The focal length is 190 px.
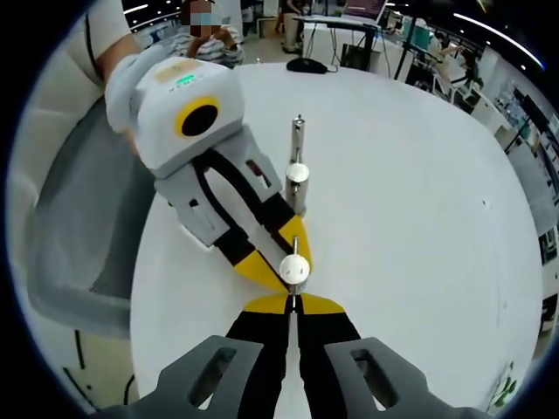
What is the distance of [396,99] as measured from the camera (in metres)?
0.347

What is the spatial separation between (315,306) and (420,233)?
0.184 metres

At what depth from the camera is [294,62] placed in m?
0.375

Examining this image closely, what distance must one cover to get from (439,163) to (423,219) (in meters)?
0.151

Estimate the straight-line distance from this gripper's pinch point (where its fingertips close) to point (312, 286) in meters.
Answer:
0.045

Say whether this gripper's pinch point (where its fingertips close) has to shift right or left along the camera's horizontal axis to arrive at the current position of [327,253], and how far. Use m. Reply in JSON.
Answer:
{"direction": "right", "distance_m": 0.036}

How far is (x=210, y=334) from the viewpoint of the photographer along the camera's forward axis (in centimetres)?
14.1

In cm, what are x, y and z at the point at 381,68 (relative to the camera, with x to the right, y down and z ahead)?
(97.2, -151.7, 130.7)

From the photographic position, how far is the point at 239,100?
0.293ft

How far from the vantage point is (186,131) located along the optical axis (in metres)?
0.079

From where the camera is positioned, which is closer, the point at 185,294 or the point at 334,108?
the point at 185,294

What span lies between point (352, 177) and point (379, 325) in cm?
17.7

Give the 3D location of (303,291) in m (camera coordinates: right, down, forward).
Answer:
(0.014, 0.074, 0.163)

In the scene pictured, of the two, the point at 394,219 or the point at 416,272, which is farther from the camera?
the point at 394,219

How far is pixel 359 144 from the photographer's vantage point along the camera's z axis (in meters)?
0.254

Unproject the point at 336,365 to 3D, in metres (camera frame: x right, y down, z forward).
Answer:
(0.015, 0.048, 0.042)

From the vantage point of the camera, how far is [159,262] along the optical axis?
17.1 cm

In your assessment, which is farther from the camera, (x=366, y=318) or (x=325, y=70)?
(x=325, y=70)

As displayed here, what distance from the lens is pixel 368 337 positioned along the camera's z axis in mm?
139

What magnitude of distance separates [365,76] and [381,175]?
0.415 meters

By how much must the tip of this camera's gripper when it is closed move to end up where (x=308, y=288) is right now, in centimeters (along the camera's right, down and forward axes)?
(1.5, 1.0, 4.0)

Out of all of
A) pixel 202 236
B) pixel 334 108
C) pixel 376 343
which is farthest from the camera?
pixel 334 108

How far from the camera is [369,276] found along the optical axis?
0.169m

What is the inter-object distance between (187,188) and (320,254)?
0.135 m

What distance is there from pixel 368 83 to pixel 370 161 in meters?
0.331

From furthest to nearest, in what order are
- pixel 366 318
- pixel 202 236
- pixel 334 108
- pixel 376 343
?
pixel 334 108 → pixel 366 318 → pixel 202 236 → pixel 376 343

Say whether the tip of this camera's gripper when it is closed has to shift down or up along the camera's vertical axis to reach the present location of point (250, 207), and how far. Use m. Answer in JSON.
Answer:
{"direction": "up", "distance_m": 0.066}
